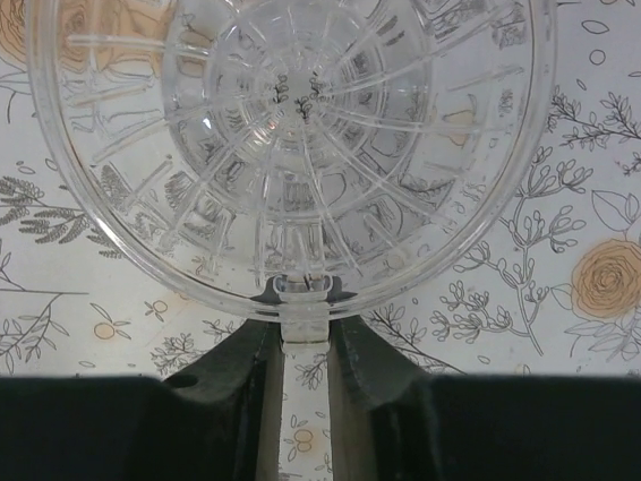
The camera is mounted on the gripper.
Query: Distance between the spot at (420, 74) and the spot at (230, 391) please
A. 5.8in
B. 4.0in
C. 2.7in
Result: A. 5.8in
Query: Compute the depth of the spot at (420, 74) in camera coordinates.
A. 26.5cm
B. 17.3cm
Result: B. 17.3cm
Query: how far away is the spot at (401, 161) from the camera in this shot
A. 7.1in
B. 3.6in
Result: A. 7.1in
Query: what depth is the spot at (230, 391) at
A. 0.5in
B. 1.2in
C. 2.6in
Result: C. 2.6in
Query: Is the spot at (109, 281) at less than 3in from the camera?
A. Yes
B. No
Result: B. No
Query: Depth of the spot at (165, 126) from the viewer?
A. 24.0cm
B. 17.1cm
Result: B. 17.1cm
